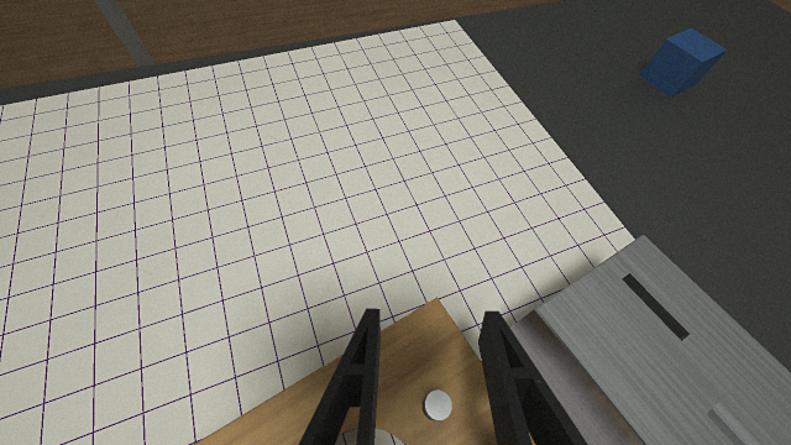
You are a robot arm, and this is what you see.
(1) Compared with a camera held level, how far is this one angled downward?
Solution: 59°
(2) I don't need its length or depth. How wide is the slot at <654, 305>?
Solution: 4 mm
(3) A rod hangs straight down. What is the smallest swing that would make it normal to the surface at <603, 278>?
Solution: 0°
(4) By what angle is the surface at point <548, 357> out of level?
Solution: 90°
